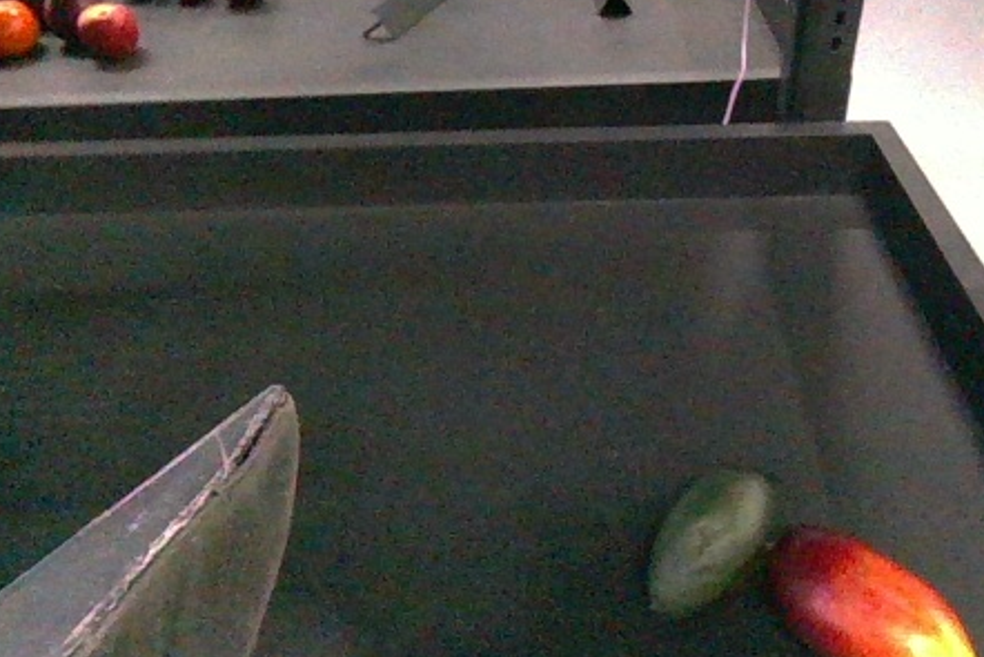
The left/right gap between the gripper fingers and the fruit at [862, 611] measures 0.136 meters right.
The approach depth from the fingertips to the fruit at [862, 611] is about 0.225 meters.
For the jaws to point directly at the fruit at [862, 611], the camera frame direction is down.
